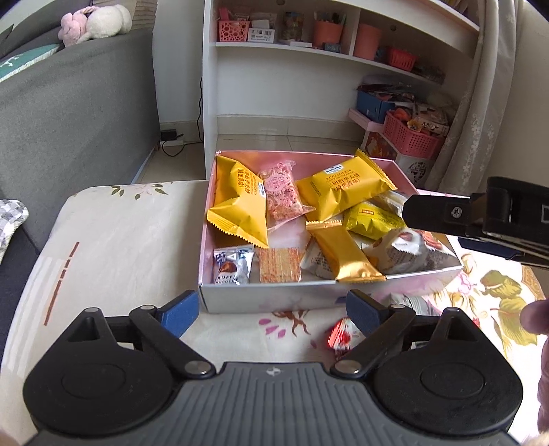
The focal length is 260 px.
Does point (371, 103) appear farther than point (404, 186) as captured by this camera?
Yes

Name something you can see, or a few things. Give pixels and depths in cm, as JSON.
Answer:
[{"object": "red-wrapped candy", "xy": [341, 337], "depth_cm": 17.5}, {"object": "pink box", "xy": [268, 296], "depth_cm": 19.2}, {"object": "gold packet", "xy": [343, 256], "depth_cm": 21.2}, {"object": "wafer", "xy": [280, 264], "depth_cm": 22.2}, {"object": "grey sofa", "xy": [69, 120], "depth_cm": 34.2}, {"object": "silver chocolate packet", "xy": [233, 266], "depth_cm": 21.8}]

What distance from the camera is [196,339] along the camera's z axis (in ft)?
0.625

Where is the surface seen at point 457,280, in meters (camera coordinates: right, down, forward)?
(0.229, 0.057, 0.253)

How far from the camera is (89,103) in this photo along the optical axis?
1.306ft

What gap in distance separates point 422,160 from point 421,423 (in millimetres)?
1035

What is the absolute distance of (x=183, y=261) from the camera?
24.0cm

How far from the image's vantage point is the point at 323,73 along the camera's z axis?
36.88 inches

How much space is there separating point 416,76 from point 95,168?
1.143 metres

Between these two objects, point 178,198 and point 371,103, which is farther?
point 371,103

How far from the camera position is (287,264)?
222 millimetres

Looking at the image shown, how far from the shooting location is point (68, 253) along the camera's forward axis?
0.740 feet

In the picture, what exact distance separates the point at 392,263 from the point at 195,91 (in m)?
1.002

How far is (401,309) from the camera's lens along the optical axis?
9.1 cm

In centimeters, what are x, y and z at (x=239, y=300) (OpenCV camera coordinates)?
(-2.6, 5.1, 19.3)

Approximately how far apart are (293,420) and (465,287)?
310mm

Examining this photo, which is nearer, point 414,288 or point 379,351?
point 379,351

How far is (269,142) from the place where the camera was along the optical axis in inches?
42.47
